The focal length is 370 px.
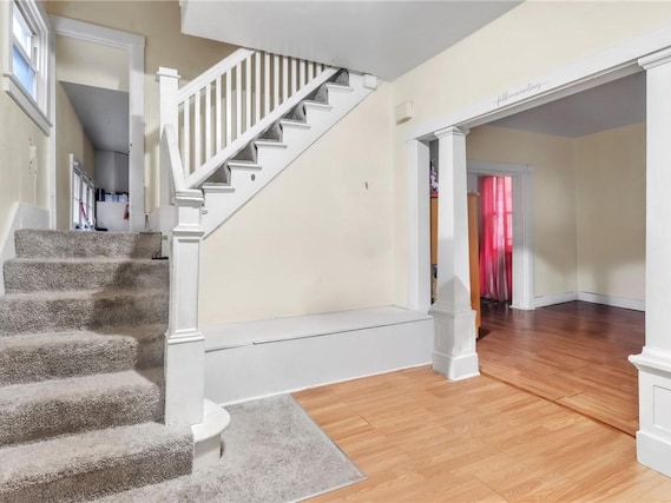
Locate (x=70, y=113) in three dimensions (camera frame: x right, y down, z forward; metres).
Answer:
(-3.73, -1.94, 5.10)

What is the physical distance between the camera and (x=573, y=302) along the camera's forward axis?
5.74m

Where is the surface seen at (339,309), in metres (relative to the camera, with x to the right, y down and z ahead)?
(0.03, 0.54, 3.49)

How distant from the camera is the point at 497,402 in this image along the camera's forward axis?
248cm

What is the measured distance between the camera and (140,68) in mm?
3451

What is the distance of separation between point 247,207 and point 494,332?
118 inches

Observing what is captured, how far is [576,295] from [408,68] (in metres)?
4.54

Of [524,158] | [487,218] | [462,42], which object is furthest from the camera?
[487,218]

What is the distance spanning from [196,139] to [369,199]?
5.37 feet

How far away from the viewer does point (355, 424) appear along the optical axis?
7.15 ft

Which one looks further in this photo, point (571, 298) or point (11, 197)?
point (571, 298)

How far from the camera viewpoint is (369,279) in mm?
3616

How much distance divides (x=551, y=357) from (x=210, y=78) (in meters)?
3.70

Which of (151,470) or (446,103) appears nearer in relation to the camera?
(151,470)

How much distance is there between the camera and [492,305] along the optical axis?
577 centimetres

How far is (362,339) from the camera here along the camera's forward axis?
2876 mm

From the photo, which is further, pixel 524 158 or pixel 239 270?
pixel 524 158

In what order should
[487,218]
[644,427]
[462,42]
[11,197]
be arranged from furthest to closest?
1. [487,218]
2. [462,42]
3. [11,197]
4. [644,427]

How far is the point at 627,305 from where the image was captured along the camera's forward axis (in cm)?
528

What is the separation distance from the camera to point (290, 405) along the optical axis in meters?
2.40

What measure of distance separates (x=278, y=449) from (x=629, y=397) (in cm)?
226

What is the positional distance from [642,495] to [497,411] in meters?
0.79

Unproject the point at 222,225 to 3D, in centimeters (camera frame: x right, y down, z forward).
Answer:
(-91, -21, 295)
